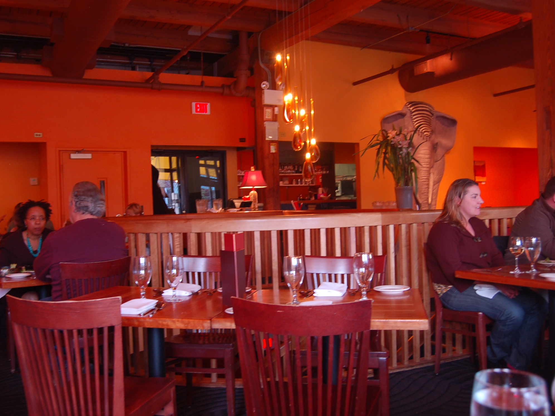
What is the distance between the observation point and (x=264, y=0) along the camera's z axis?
697cm

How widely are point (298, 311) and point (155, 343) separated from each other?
3.98ft

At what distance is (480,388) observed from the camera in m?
0.58

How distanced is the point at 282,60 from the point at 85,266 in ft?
11.7

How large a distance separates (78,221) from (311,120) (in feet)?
12.3

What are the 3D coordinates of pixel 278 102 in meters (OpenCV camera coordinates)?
(0.01, -1.44, 6.56)

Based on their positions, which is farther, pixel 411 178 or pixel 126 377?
pixel 411 178

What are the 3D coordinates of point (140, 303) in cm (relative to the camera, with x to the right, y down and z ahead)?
(-65, 45, 224)

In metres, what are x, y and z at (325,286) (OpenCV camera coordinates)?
(0.25, 0.41, 2.49)

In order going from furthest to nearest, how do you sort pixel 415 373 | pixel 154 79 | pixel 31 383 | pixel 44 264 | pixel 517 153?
pixel 517 153 → pixel 154 79 → pixel 415 373 → pixel 44 264 → pixel 31 383

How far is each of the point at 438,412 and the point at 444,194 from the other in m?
8.43

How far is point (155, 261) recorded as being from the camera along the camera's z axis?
12.1 ft

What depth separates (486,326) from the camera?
3.44 metres

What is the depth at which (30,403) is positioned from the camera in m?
1.75

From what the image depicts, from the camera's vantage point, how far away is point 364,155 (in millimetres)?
9689

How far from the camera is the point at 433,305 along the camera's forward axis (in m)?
4.66

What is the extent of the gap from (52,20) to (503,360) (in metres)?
6.57

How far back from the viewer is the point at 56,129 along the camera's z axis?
795 centimetres

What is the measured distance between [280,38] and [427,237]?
17.0 ft

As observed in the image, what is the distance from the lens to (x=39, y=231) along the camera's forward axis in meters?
4.27

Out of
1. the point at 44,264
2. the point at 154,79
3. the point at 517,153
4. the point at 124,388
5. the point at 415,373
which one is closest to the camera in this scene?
the point at 124,388

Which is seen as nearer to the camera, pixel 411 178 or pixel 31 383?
pixel 31 383

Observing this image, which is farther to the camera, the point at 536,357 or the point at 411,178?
the point at 411,178
